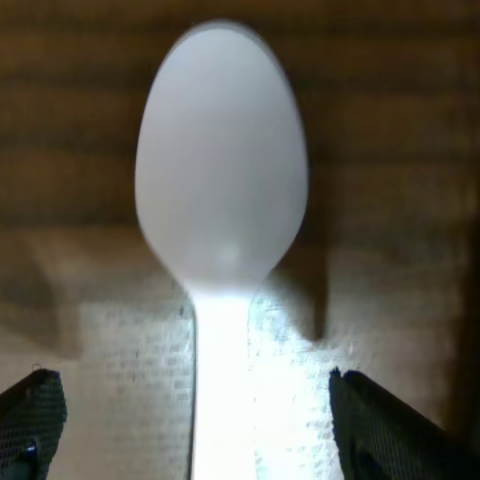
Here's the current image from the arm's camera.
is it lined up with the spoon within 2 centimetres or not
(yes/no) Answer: No.
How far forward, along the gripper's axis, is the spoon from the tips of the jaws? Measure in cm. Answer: The gripper's remaining advance to be level with the spoon is 0.9 centimetres.
